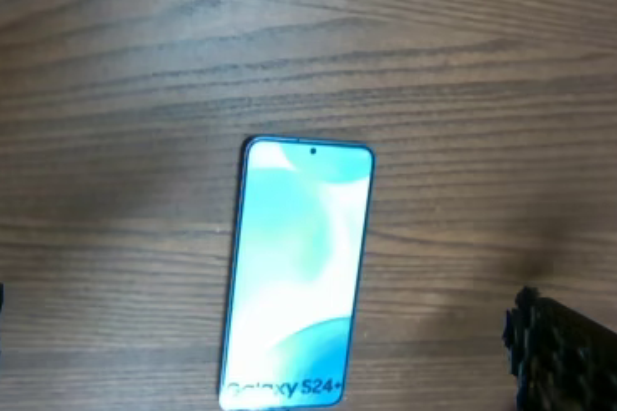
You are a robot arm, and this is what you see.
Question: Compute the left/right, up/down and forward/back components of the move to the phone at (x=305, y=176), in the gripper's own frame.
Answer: 25 mm right, 82 mm down and 185 mm forward

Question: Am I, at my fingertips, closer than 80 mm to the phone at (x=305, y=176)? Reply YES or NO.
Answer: NO

